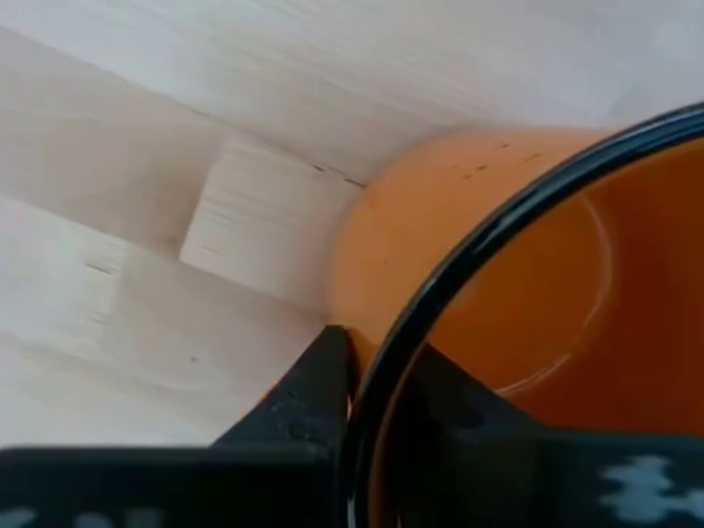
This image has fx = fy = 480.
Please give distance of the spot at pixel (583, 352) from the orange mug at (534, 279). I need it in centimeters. 2.9 centimetres.
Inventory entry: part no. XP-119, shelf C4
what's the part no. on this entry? XP-119
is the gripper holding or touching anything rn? It appears to have the rim and wall of an orange container between its dark fingers.
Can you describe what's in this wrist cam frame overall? An orange cup-like container with a black rim fills much of the right side, seen from above at close range. Dark gripper parts run along the bottom edge, with a finger on either side of the container's wall. Behind it is a pale wood-look surface.
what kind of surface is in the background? Light wood or wood-look planks
